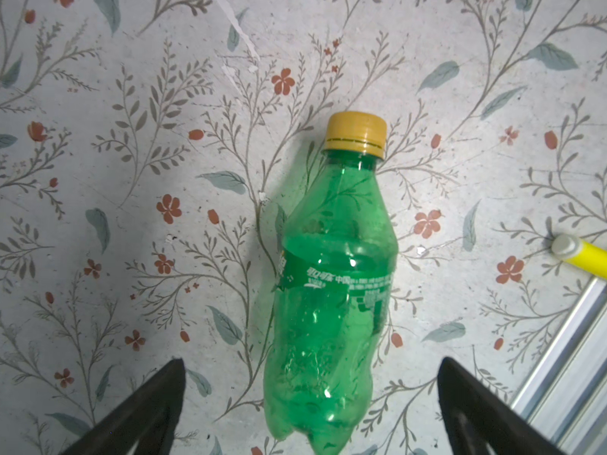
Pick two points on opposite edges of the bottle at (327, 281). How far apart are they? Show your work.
Physical size: about 5.3 cm
Edge pixels: (280, 274), (390, 292)
Size in the image = sqrt((390 - 280)^2 + (292 - 274)^2) = 111 px
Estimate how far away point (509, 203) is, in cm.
16.5
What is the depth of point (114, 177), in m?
0.166
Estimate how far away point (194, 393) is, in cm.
18.7
